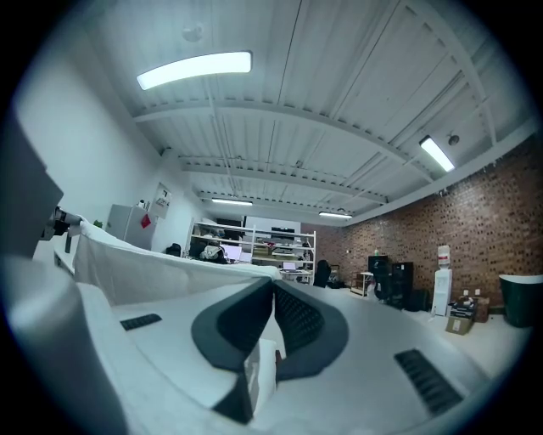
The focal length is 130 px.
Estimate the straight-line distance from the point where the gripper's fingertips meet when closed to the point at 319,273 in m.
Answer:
2.586

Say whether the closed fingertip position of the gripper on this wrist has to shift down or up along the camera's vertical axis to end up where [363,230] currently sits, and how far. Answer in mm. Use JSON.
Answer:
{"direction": "down", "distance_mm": 445}

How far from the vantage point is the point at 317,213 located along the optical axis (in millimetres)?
4297

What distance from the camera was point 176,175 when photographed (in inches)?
86.89

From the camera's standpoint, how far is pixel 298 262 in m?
3.818

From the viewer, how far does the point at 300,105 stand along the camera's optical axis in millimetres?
1223

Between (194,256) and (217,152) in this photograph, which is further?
(194,256)

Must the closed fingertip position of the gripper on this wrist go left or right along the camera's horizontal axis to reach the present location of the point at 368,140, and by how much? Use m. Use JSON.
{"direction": "right", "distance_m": 1.285}

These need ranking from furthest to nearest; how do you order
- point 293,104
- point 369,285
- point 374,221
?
point 374,221
point 369,285
point 293,104

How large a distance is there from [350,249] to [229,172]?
4.679 meters

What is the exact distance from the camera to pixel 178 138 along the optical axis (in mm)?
1716

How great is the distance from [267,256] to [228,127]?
10.493 ft

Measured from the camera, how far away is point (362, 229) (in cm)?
381.3

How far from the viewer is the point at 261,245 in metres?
3.583

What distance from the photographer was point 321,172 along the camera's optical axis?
2453 mm

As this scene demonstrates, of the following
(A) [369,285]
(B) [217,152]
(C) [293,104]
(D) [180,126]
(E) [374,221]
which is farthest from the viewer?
(E) [374,221]

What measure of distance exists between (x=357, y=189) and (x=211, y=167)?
351.8 centimetres

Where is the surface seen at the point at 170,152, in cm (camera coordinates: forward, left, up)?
(189.1, 199.9, 122.5)

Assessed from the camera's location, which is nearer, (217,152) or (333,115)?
(333,115)

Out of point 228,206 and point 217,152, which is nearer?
point 217,152

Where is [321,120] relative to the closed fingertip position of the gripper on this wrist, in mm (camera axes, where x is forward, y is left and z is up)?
(1153, -575, 1204)

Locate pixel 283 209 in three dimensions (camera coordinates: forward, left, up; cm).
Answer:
(420.1, -33.4, 22.0)

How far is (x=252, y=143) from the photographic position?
6.235 feet

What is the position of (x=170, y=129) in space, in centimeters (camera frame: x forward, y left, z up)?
(151.9, 171.3, 144.1)

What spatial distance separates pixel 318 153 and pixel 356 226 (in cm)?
344.8

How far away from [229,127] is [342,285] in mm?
5624

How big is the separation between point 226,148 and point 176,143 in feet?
3.279
